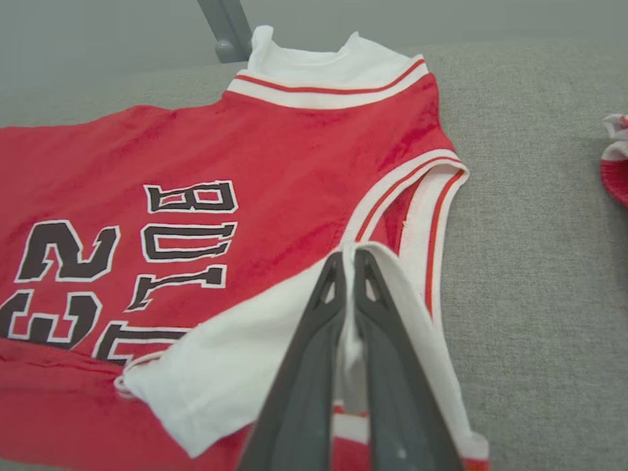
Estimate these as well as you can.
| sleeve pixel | 233,353 |
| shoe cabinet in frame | no |
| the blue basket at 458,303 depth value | no blue basket visible |
